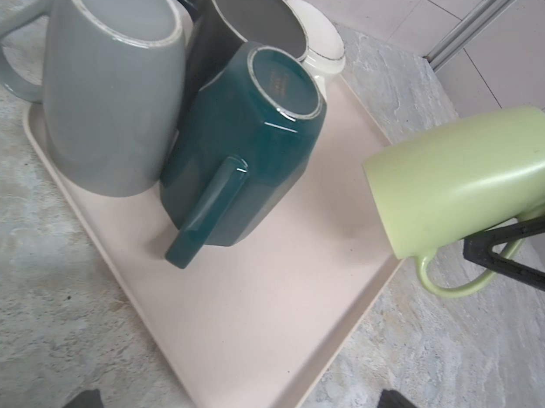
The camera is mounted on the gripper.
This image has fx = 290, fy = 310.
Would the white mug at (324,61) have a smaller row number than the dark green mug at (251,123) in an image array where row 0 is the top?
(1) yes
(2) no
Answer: 1
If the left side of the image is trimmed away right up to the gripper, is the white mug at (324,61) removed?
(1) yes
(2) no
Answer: 2
